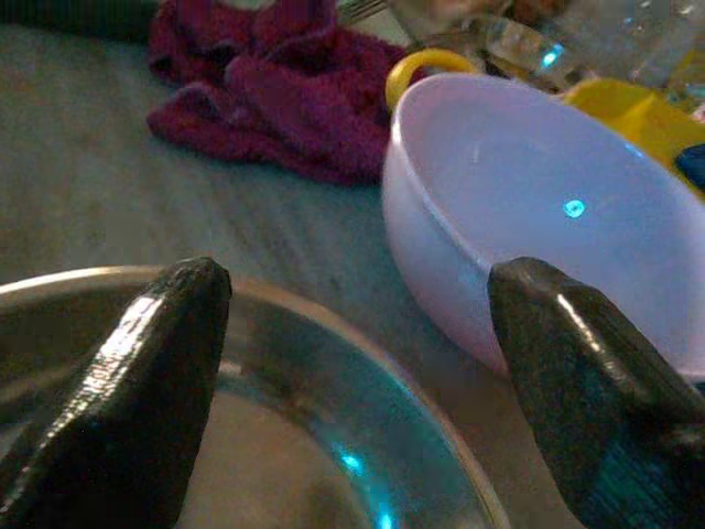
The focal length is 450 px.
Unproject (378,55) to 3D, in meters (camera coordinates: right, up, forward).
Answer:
(0.014, 0.109, 0.245)

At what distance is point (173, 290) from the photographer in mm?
77

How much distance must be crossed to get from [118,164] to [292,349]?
0.113 metres

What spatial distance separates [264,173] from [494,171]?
103 millimetres

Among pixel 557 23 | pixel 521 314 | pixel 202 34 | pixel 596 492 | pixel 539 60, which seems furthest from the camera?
pixel 557 23

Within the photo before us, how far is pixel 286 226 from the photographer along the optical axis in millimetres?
189

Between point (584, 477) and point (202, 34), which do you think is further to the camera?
point (202, 34)

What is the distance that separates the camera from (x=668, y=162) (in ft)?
0.725

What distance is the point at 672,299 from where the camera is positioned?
16.5 centimetres

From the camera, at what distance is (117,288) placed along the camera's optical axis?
4.71 inches

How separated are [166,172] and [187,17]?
0.089 metres

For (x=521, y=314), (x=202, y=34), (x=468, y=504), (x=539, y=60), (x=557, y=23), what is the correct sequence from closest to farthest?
1. (x=521, y=314)
2. (x=468, y=504)
3. (x=202, y=34)
4. (x=539, y=60)
5. (x=557, y=23)

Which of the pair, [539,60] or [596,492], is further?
[539,60]

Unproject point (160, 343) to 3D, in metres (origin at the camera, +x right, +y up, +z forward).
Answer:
(-0.028, -0.013, 0.065)

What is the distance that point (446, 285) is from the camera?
13.0cm

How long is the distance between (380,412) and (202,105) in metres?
0.155

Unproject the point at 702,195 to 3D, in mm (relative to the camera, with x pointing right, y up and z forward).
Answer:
(166, 28, 211)

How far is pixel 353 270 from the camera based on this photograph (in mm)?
185

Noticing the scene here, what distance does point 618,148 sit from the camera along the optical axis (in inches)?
7.91

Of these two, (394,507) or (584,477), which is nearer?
(584,477)

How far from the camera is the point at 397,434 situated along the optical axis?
0.415 ft

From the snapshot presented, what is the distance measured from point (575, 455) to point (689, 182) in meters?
0.206
